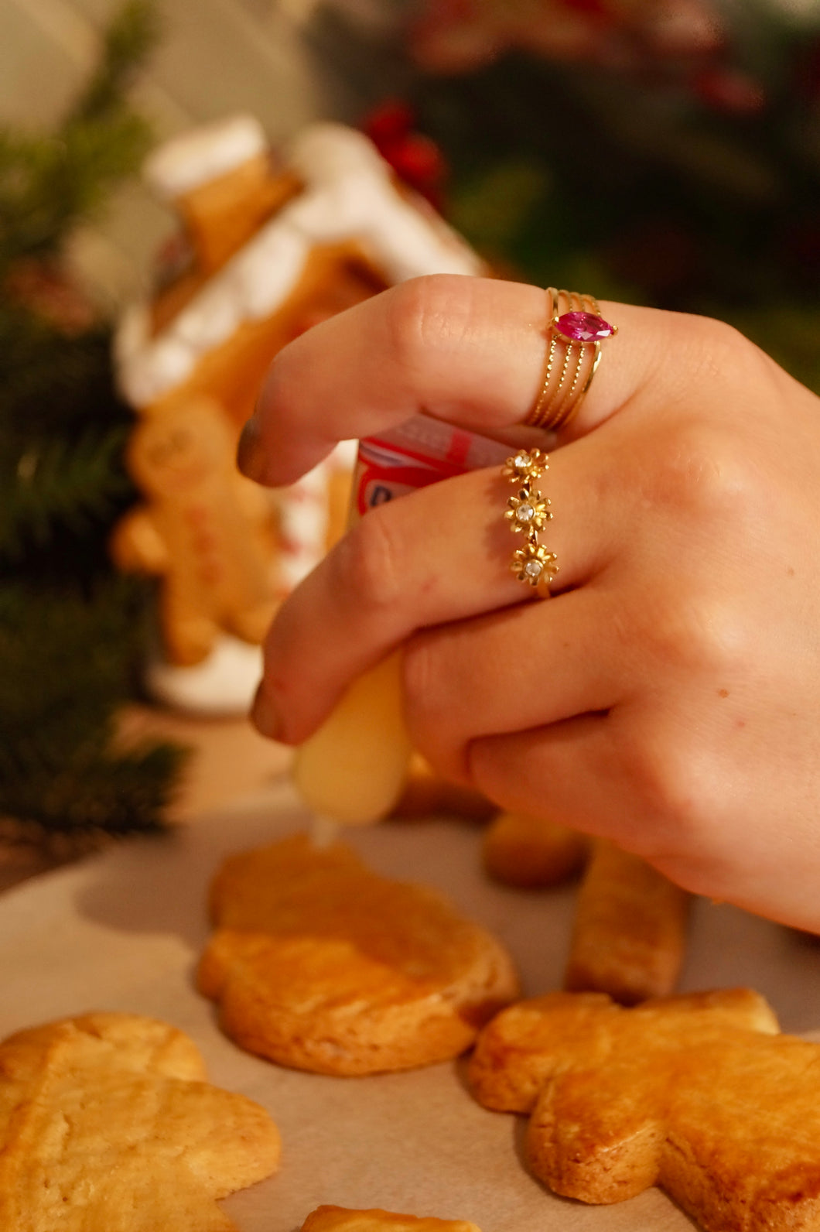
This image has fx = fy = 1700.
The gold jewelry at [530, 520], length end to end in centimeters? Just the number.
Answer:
2.1
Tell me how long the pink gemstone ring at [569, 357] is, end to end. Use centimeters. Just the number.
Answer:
1.9
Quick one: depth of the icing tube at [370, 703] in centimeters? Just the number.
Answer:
27.2
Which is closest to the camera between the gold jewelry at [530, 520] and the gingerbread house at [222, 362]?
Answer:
gold jewelry
